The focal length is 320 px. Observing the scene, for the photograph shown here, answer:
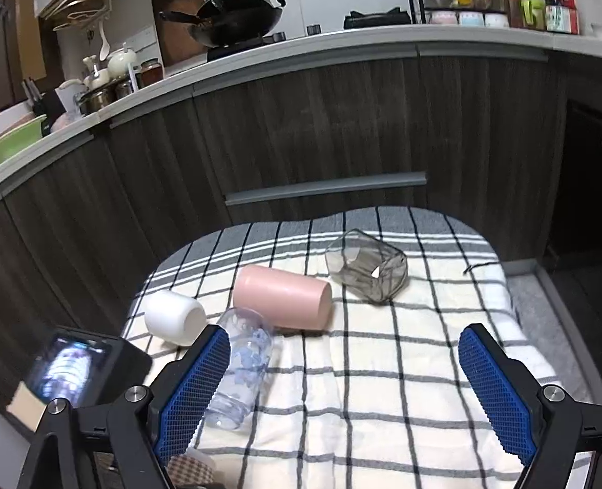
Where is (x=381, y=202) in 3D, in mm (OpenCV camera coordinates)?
(223, -116, 851)

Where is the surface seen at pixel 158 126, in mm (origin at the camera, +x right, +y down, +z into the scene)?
(-435, -344, 831)

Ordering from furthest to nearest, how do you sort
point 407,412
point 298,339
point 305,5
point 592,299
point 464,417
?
1. point 305,5
2. point 592,299
3. point 298,339
4. point 407,412
5. point 464,417

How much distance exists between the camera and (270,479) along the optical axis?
0.228 meters

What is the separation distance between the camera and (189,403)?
3.31 inches

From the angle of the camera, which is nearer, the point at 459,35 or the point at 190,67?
the point at 459,35

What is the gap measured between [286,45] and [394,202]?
0.507 meters

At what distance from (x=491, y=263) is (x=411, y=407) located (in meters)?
0.246

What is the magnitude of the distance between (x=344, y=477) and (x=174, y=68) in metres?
1.567

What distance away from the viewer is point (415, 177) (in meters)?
0.794

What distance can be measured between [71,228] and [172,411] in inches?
37.07

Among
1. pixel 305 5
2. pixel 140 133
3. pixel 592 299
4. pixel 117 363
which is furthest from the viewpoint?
pixel 305 5

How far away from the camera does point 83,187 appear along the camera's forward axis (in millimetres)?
801

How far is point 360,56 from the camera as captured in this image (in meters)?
0.640

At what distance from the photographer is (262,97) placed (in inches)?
29.26

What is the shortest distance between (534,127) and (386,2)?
31.03 inches

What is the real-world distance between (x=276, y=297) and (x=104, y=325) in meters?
0.808

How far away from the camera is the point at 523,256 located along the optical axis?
86.2 centimetres

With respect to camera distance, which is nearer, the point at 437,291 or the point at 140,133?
the point at 437,291

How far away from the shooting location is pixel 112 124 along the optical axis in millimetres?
846

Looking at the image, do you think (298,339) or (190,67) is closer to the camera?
(298,339)

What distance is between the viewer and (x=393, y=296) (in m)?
0.387

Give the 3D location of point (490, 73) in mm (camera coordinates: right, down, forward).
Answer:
(449, -424, 586)
